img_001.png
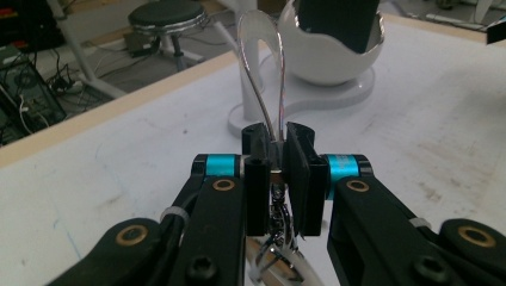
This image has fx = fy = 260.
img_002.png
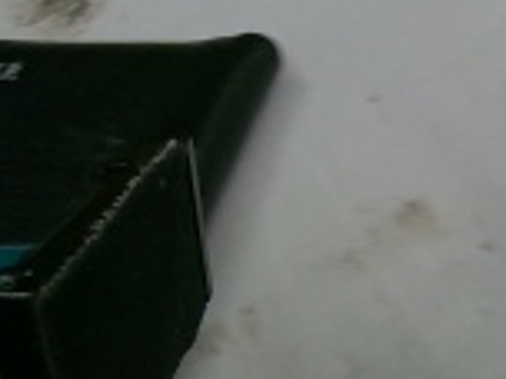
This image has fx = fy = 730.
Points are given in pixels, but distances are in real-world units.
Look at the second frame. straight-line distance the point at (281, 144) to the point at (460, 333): 71 millimetres.
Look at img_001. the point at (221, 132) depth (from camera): 305 millimetres.
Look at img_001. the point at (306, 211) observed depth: 81 millimetres.
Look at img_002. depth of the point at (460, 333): 140 millimetres.
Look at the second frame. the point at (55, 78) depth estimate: 204 millimetres.
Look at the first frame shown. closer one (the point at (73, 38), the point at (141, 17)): The point at (141, 17).
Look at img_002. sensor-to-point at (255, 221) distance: 174 millimetres.
